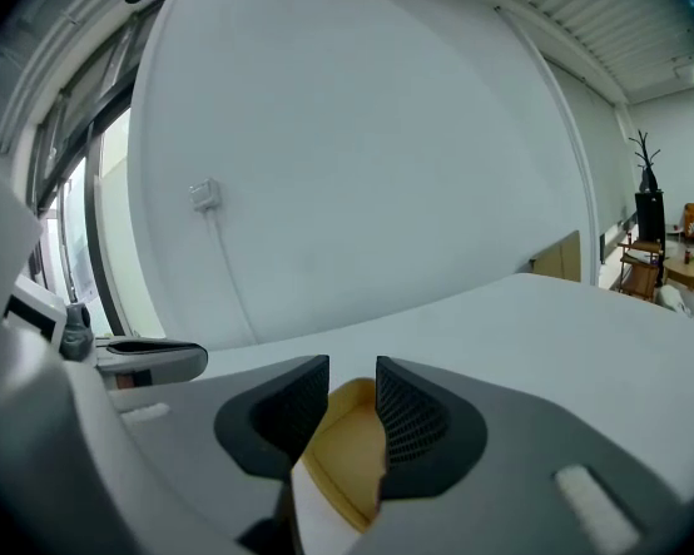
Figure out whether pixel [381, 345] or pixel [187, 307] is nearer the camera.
pixel [381, 345]

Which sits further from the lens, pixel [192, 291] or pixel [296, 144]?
pixel [192, 291]

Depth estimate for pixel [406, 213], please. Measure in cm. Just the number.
55

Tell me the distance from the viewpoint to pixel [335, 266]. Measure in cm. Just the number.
57

